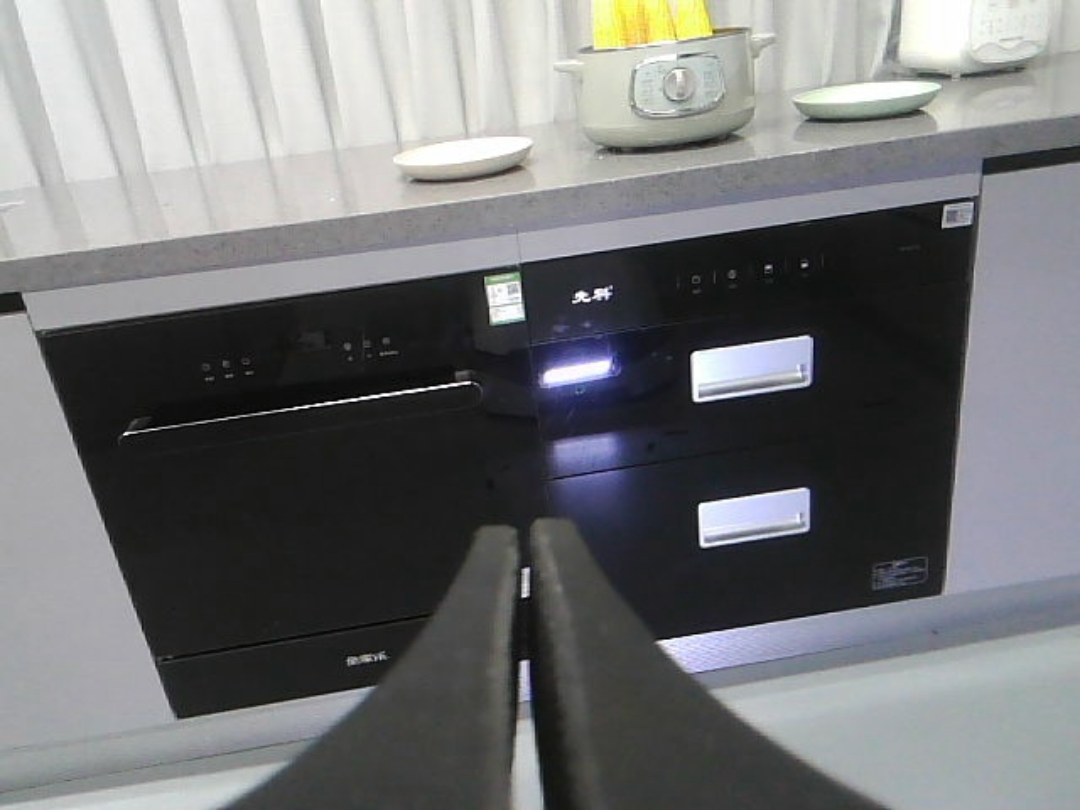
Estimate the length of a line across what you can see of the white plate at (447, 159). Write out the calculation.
Real span ≈ 17.1 cm
Edge pixels: (399, 166), (528, 150)
Span in the image = √((528 - 399)² + (166 - 150)²) = 130 px
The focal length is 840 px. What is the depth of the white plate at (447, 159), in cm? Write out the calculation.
Depth = focal length × real span / span in the image = 840 × 17.1 / 130 = 110.5 cm
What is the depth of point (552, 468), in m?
1.15
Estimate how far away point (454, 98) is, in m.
1.56
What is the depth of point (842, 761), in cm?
118.0
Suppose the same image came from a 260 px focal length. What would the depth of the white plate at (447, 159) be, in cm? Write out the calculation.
Depth = focal length × real span / span in the image = 260 × 17.1 / 130 = 34.2 cm
